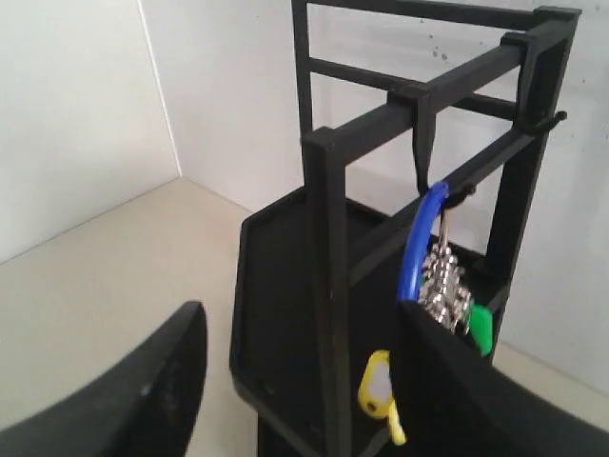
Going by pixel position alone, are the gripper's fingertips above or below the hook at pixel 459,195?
Below

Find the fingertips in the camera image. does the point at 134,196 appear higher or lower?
Higher

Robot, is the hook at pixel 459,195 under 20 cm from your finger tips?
Yes

